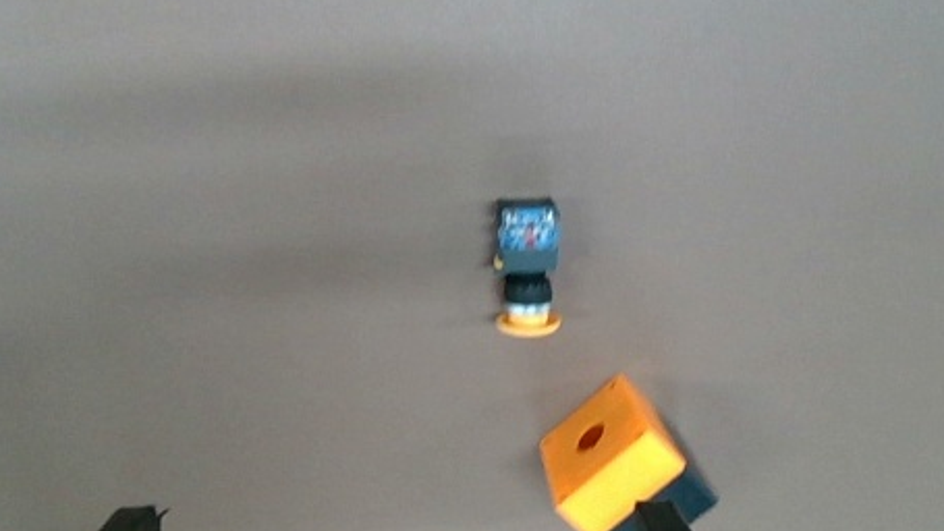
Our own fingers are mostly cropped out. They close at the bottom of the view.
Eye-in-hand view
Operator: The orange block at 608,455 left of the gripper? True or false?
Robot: False.
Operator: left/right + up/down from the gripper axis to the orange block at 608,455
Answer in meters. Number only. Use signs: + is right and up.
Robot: 0.104, -0.106
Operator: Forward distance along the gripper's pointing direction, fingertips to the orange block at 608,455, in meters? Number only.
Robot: 0.284
